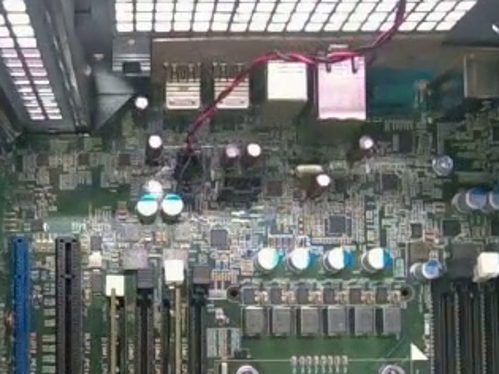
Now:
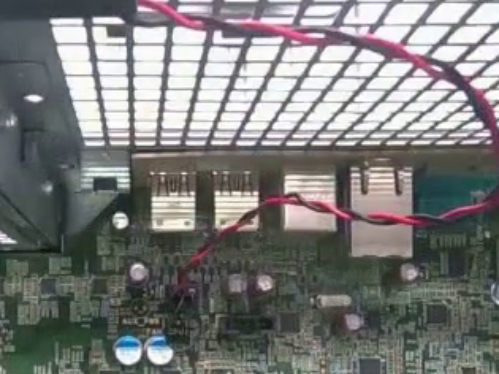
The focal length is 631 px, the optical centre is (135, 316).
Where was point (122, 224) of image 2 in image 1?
[143, 105]
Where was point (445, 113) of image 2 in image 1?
out of view
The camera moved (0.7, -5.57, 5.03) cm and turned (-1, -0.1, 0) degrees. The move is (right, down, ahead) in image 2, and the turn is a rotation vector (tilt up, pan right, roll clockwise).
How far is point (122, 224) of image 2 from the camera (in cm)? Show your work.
Same point in image 1: (143, 105)
Lens distortion: small
Without the rotation = (143, 105) rotated by (1, 0.1, 0) degrees = (144, 93)
Disparity in y = 93 - 224 = -131 px
Pixels from centre = 93 - 316 = -223 px
Depth = (focal length * move down - pixels from centre * move ahead) / disparity = (631 * (-5.57) - (-223) * 5.03) / (-131) = (-3514.67 - (-1121.69)) / (-131) = -2392.98 / (-131) = 18.3 cm
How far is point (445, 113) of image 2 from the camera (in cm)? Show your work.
Same point in image 1: out of view, so can't triangulate
Depth: about 13.2 cm
